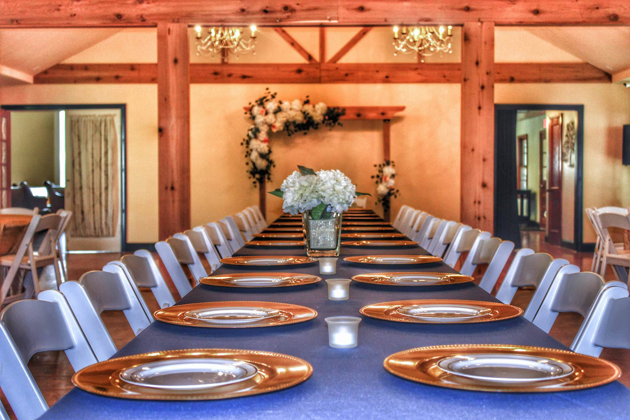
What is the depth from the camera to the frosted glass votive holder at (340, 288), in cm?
179.7
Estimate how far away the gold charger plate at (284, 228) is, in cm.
482.8
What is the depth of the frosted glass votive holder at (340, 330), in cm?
128.2
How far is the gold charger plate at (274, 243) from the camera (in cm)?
357.2
